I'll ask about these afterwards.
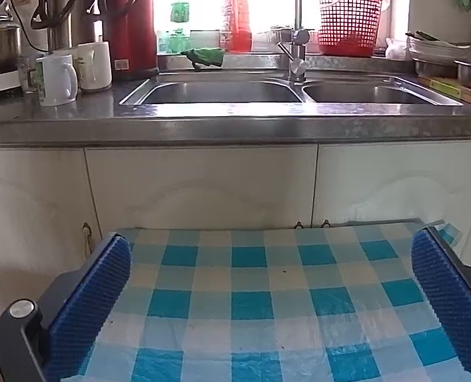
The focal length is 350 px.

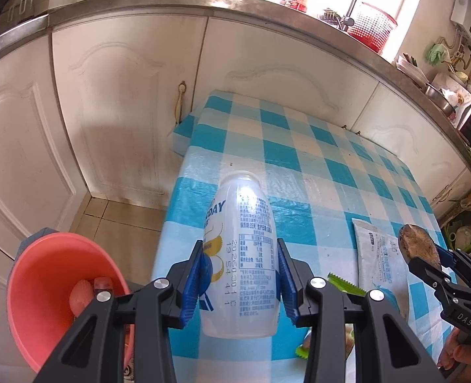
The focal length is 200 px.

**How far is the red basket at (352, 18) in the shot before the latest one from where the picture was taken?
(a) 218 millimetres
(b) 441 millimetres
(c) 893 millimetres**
(c) 893 millimetres

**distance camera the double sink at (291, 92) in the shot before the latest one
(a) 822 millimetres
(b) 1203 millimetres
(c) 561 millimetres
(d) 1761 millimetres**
(a) 822 millimetres

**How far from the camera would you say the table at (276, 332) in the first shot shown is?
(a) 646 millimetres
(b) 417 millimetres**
(b) 417 millimetres

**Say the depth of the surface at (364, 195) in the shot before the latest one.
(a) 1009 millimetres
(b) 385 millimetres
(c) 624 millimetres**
(c) 624 millimetres

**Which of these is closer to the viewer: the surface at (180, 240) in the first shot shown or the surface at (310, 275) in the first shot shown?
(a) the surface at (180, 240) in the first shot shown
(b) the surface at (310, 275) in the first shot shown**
(b) the surface at (310, 275) in the first shot shown

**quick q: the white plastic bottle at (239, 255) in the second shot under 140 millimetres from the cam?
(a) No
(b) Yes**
(b) Yes

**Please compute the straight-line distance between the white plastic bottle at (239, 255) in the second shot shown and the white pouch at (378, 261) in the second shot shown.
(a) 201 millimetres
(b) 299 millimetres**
(a) 201 millimetres

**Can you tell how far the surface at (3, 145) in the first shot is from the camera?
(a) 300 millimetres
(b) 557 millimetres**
(b) 557 millimetres

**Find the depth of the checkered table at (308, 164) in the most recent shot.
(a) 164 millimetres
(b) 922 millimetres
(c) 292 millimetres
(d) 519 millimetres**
(c) 292 millimetres

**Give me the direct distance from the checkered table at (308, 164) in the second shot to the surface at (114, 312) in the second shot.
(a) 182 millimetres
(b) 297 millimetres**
(b) 297 millimetres

